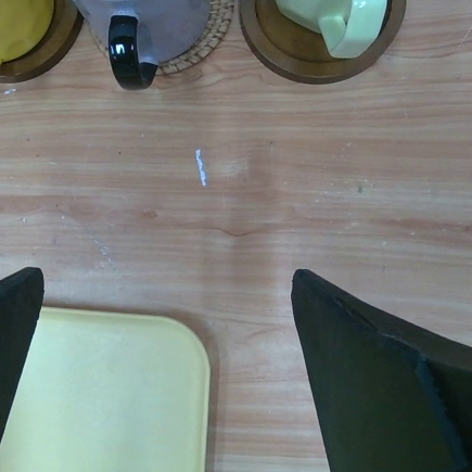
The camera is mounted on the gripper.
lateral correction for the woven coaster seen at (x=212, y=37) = right
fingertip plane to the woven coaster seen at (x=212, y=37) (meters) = 0.21
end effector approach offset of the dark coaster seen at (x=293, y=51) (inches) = 8
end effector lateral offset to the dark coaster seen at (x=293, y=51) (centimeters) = right: 8
